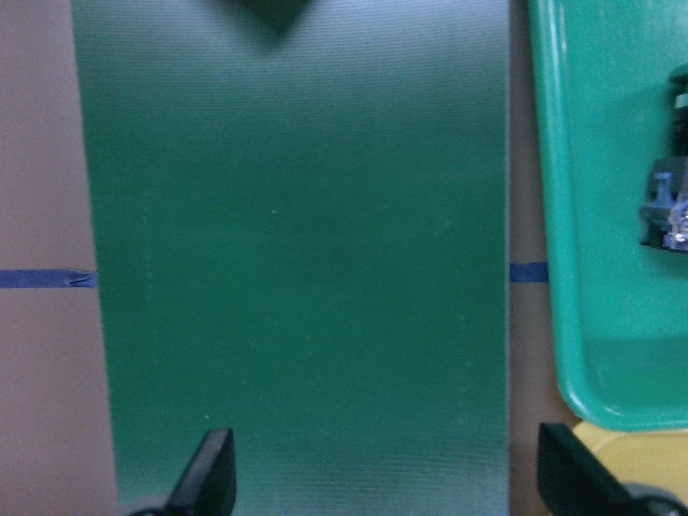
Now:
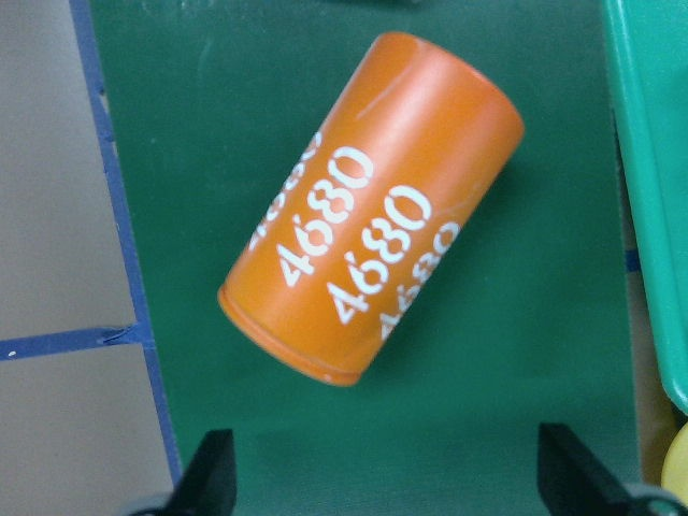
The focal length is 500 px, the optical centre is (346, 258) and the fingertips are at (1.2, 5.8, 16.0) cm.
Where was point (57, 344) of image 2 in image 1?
[30, 280]
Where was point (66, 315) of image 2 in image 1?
[40, 255]
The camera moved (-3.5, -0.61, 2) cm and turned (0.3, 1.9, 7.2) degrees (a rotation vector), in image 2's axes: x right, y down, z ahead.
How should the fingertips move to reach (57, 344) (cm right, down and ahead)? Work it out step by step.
In image 1: (30, 280)
Lens distortion: small
Without the rotation = (30, 280) rotated by (-0.3, -1.9, -7.2) degrees = (12, 324)
Shift in x = 12 - 57 = -45 px
Pixels from centre = 12 - 346 = -334 px
Depth = (focal length * move right - pixels from centre * move ahead) / shift = (500 * (-3.5) - (-334) * 2) / (-45) = (-1750 - (-668)) / (-45) = -1082 / (-45) = 24.0 cm
Right of the camera = (x - centre x) * depth / focal length = (57 - 346) * 24.0 / 500 = -13.9 cm
Down from the camera = (y - centre y) * depth / focal length = (344 - 258) * 24.0 / 500 = 4.1 cm
Offset = (right, down, depth) - fingertips = (-13.9, 4.1, 24.0) - (1.2, 5.8, 16.0) = (-15.1, -1.7, 8.0) cm
Would the fingertips close on that exact spot? no
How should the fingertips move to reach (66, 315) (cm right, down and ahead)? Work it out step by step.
In image 1: (40, 255)
Lens distortion: small
Without the rotation = (40, 255) rotated by (-0.3, -1.9, -7.2) degrees = (19, 298)
Shift in x = 19 - 66 = -47 px
Pixels from centre = 19 - 346 = -327 px
Depth = (focal length * move right - pixels from centre * move ahead) / shift = (500 * (-3.5) - (-327) * 2) / (-47) = (-1750 - (-654)) / (-47) = -1096 / (-47) = 23.3 cm
Right of the camera = (x - centre x) * depth / focal length = (66 - 346) * 23.3 / 500 = -13.0 cm
Down from the camera = (y - centre y) * depth / focal length = (315 - 258) * 23.3 / 500 = 2.7 cm
Offset = (right, down, depth) - fingertips = (-13.0, 2.7, 23.3) - (1.2, 5.8, 16.0) = (-14.2, -3.1, 7.3) cm
Would the fingertips close on that exact spot? no
